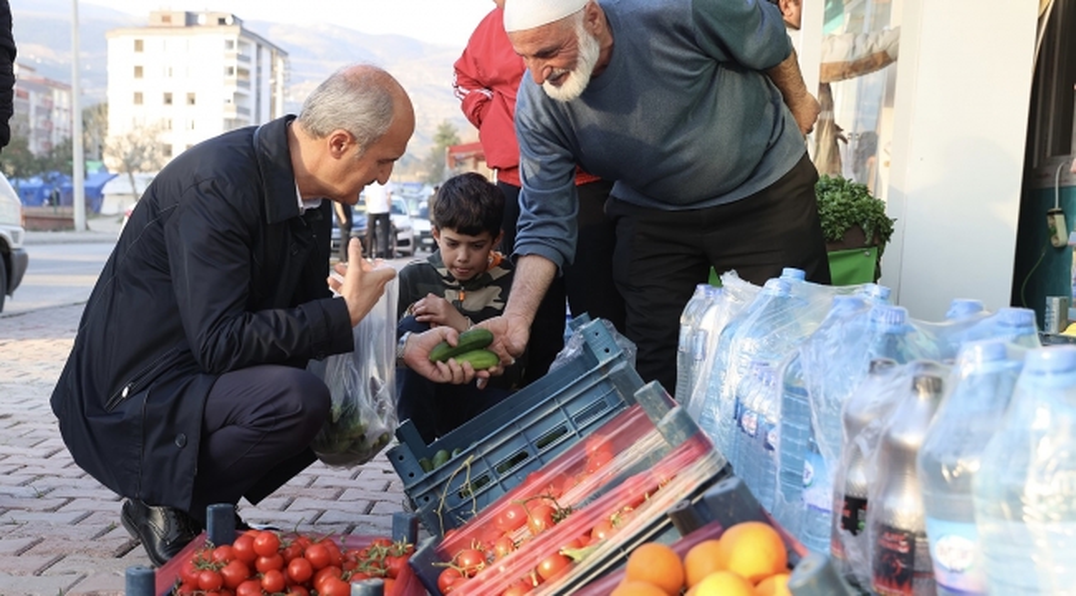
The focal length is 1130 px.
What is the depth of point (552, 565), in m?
2.398
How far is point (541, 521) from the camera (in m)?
2.697
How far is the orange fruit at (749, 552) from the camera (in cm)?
184.9
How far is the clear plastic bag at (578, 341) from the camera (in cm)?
384.1
